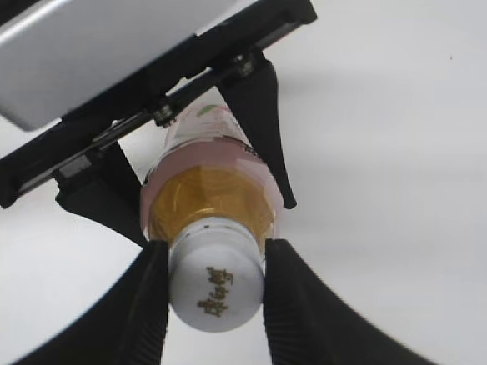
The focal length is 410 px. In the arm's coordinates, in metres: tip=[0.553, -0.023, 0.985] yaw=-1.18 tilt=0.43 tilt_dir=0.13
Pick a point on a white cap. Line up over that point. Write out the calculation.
White cap: pixel (216, 286)
Spot straight below the gripper: (218, 270)
Error right in the image ≈ -0.002 m
Error up in the image ≈ -0.001 m
Image right, in the arm's axes = (cos(yaw), sin(yaw)) = (cos(-1.18), sin(-1.18)) = (0.381, -0.925)
Image up, in the arm's axes = (-sin(yaw), cos(yaw)) = (0.925, 0.381)
Move = error right · image right + error up · image up = -0.002 · (0.381, -0.925) + (-0.001) · (0.925, 0.381) = (-0.002, 0.001) m
Goal = tip + move = (0.553, -0.023) + (-0.002, 0.001) = (0.551, -0.022) m
Length of the move = √((-0.002)² + 0.001²) = 0.002 m
Lined up already (within 0.02 m)? 0.002 < 0.02, so yes
